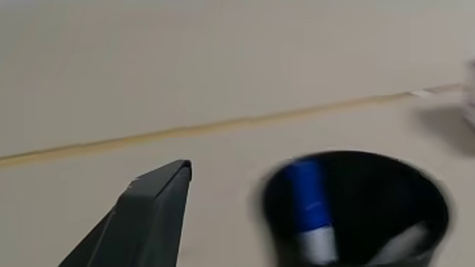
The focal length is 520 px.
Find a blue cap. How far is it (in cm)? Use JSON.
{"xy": [306, 175], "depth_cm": 24.7}
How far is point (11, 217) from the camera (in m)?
0.403
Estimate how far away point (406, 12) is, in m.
0.874
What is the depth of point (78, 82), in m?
0.620
